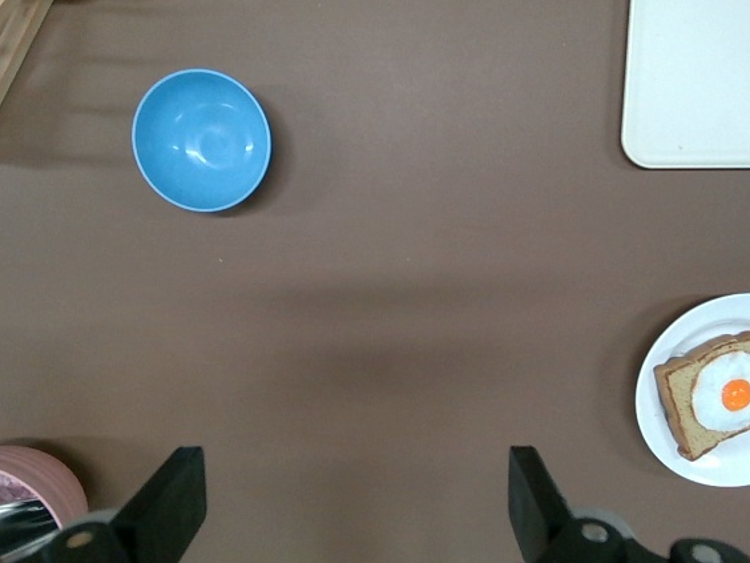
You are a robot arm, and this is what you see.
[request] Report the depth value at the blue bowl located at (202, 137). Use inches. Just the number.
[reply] 21.1
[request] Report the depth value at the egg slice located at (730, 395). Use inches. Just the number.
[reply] 21.7
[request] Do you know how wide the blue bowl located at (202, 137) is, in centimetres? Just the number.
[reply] 13.4
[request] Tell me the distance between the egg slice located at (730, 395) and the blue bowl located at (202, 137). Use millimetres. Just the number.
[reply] 627
